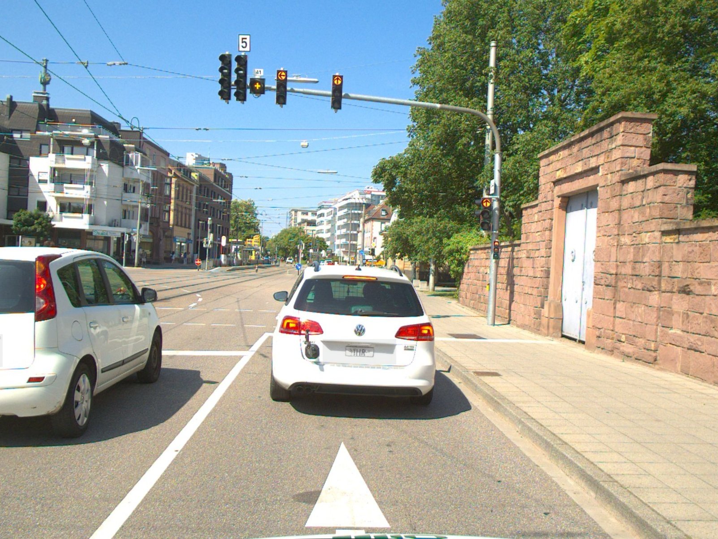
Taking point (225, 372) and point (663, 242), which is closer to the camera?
point (225, 372)

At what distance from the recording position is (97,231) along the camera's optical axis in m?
72.8

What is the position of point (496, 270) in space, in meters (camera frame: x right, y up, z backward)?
(3.54, -0.01, -18.64)

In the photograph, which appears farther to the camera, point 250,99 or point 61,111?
point 61,111

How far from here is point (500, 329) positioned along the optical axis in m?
17.1

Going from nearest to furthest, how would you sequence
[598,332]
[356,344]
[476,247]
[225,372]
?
[356,344], [225,372], [598,332], [476,247]

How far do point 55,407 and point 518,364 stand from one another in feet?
21.8

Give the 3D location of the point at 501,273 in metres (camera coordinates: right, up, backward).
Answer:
(4.07, -0.11, -20.65)

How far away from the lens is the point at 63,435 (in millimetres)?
5906

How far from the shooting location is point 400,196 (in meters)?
33.6

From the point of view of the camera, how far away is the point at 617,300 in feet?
40.1

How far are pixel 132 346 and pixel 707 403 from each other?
6.04 metres

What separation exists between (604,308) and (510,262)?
23.7 ft

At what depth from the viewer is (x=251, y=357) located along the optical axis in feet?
36.2

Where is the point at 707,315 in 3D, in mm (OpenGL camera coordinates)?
(4477, -565, -9370)

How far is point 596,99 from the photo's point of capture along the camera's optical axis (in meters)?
18.9

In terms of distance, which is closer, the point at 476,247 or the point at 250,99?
the point at 250,99

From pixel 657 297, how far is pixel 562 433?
17.7 feet

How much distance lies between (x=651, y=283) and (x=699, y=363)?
1.63m

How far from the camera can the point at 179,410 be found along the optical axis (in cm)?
725

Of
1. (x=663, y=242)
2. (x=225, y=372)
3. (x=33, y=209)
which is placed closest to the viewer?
(x=225, y=372)

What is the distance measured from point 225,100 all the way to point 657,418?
14.1m

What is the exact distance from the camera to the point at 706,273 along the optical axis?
371 inches
